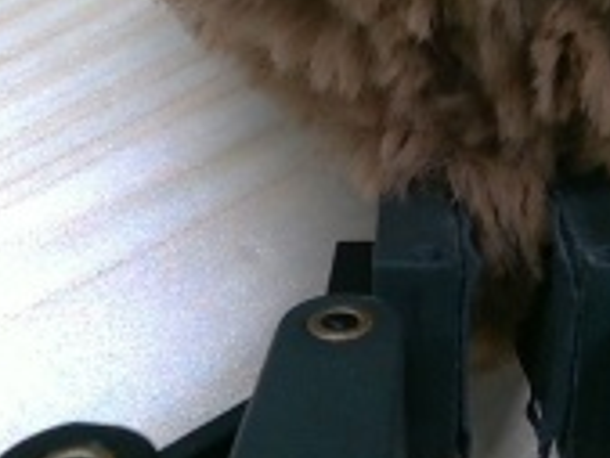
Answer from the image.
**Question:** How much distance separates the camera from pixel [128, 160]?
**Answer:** approx. 5.0 inches

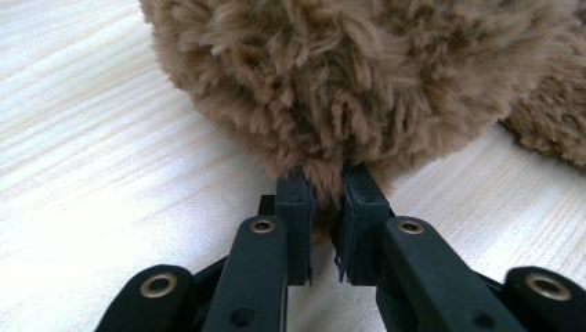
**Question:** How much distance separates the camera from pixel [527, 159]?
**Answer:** approx. 5.3 inches

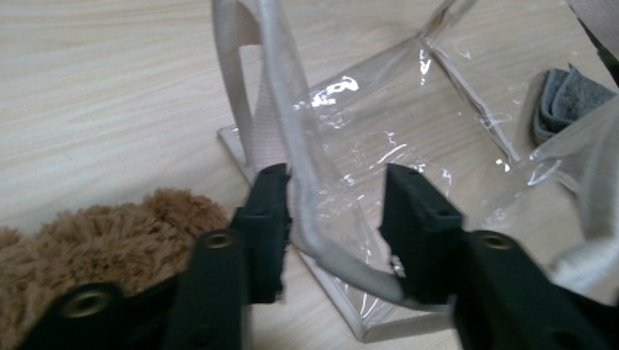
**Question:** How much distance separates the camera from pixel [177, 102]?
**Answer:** approx. 10.1 inches

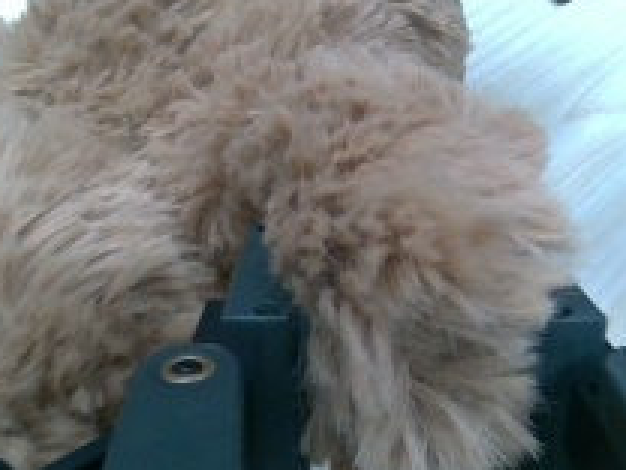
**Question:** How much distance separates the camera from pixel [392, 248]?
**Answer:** approx. 3.2 inches

